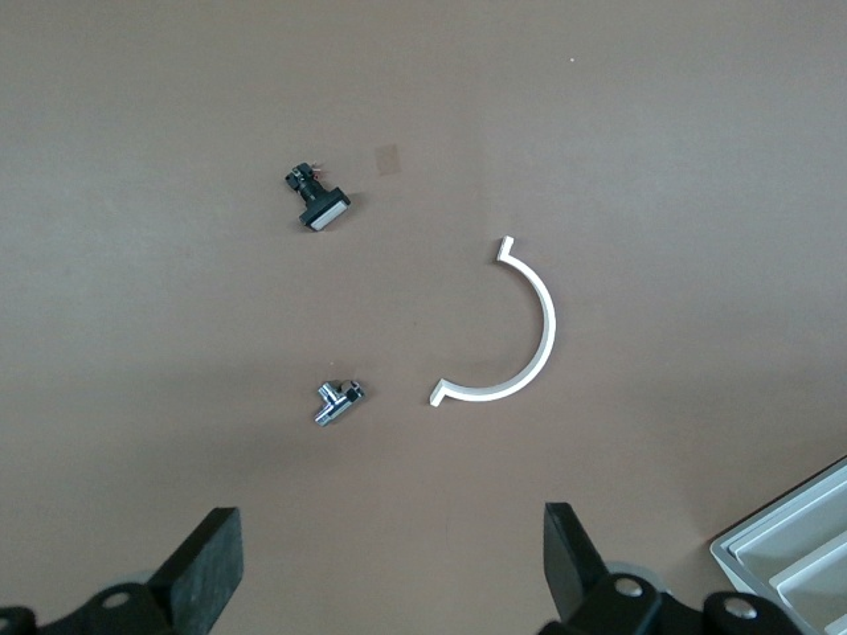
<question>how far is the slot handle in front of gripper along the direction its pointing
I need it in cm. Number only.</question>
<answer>Can't see any slot handle</answer>
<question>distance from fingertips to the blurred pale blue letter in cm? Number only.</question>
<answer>Can't see any blurred pale blue letter</answer>
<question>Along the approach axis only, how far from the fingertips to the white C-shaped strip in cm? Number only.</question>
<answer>38.1</answer>
